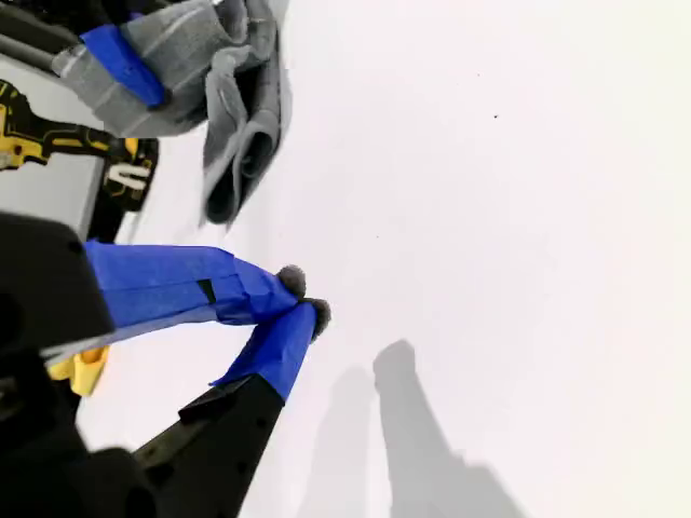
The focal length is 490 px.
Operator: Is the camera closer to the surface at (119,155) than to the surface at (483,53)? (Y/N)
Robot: N
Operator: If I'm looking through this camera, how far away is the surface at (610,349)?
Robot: approx. 3.9 in
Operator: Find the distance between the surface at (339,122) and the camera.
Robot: approx. 8.6 in
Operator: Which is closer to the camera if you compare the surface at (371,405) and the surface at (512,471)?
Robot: the surface at (512,471)
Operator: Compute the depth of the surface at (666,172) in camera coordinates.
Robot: approx. 3.9 in
